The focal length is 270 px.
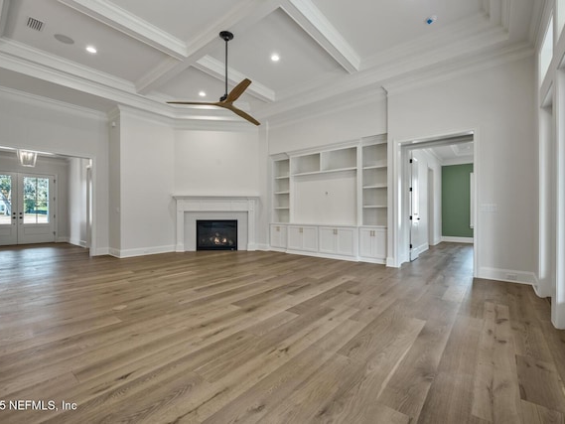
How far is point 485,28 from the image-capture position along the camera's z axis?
355cm

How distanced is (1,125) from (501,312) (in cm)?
806

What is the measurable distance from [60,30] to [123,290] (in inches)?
146

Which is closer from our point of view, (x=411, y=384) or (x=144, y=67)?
(x=411, y=384)

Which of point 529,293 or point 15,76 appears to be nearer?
point 529,293

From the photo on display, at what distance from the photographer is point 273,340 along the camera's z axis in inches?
82.6

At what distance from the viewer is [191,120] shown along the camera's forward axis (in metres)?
6.70

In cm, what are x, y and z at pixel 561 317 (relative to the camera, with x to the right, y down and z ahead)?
(231, 87, 222)

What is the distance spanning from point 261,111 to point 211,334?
5371 millimetres

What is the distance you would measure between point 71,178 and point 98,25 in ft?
22.4

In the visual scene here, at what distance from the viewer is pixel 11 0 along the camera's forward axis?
3.33 m

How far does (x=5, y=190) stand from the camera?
8204 millimetres

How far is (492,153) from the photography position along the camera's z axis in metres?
3.82

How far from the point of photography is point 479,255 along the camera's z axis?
392 centimetres

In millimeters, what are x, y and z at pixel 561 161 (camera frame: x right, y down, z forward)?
(2291, -416, 2203)

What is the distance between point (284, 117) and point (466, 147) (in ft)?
16.9

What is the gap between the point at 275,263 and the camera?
201 inches

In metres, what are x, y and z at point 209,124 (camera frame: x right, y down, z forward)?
(-1.81, -2.16, 6.79)

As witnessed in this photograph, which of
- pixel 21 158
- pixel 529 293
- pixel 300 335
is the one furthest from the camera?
pixel 21 158

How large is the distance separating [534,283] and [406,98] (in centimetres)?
322

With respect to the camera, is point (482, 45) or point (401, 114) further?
point (401, 114)

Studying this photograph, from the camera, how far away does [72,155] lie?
231 inches

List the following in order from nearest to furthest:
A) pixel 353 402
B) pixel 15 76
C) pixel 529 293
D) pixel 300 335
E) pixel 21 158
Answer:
pixel 353 402
pixel 300 335
pixel 529 293
pixel 15 76
pixel 21 158
